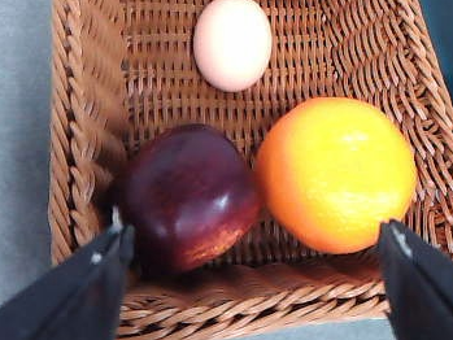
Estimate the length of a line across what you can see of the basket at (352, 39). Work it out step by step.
True size: about 19.5 cm
Opposite edges: (54, 39), (429, 40)
Apparent size = sqrt((429 - 54)^2 + (40 - 39)^2) = 375 px
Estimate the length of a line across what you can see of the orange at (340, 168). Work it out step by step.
True size: about 7.1 cm
Opposite edges: (284, 225), (389, 120)
Apparent size = sqrt((389 - 284)^2 + (225 - 120)^2) = 148 px
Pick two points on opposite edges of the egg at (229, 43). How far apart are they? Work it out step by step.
True size: about 4.2 cm
Opposite edges: (194, 43), (271, 43)
Apparent size = 271 - 194 = 77 px
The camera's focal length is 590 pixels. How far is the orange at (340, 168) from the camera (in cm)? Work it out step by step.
Depth = focal length * true size / apparent size = 590 * 7.1 / 148 = 28.3 cm
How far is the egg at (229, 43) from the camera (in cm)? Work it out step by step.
Depth = focal length * true size / apparent size = 590 * 4.2 / 77 = 32.2 cm
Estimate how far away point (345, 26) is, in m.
0.36
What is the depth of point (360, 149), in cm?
27.1
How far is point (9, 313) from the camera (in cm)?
8.8
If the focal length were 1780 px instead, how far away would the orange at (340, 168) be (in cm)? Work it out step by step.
Depth = focal length * true size / apparent size = 1780 * 7.1 / 148 = 85.4 cm
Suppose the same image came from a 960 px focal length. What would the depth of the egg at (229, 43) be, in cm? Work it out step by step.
Depth = focal length * true size / apparent size = 960 * 4.2 / 77 = 52.4 cm
